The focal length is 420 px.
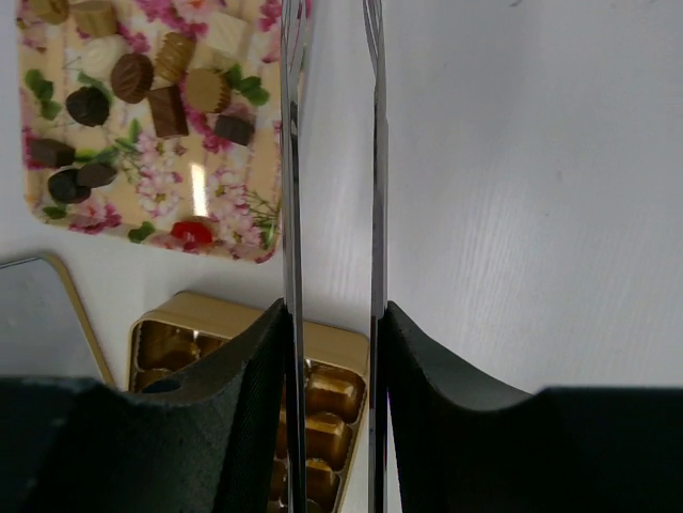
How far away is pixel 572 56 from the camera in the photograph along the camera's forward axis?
0.27 meters

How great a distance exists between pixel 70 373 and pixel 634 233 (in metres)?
0.49

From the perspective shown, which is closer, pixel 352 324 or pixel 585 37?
pixel 585 37

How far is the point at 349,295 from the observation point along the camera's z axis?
0.33 m

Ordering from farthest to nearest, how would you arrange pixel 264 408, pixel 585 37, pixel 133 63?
pixel 133 63
pixel 585 37
pixel 264 408

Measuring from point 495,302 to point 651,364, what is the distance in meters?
0.13

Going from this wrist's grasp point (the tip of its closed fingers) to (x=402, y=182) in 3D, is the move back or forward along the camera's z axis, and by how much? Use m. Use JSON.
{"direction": "forward", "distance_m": 0.158}

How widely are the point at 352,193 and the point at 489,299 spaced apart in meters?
0.13

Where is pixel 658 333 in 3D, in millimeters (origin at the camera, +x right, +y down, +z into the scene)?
(238, 59, 311)

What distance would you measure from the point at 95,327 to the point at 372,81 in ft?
1.04

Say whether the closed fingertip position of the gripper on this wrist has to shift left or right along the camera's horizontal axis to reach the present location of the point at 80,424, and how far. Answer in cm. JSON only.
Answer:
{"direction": "left", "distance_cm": 1.8}

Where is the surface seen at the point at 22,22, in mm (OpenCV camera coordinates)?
(-232, -168, 300)

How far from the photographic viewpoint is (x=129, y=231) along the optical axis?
334 mm

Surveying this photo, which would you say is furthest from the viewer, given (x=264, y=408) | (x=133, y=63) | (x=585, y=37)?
(x=133, y=63)

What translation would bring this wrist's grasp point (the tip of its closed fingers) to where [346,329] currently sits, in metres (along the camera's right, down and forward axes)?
(0.005, 0.042, 0.192)

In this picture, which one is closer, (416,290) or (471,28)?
(471,28)

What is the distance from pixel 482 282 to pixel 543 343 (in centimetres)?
7.0

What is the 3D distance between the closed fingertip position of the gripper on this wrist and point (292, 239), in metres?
0.18

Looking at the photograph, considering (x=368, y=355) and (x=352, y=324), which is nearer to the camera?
(x=368, y=355)

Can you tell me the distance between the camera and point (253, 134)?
309 mm

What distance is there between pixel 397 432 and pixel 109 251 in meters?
0.34

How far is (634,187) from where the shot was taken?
28.9 cm

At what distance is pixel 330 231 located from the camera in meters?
0.32

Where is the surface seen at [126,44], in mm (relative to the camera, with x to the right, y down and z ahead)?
(-158, -154, 301)

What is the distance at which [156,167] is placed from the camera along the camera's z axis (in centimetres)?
32.4

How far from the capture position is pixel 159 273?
350 mm

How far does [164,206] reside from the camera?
33.2cm
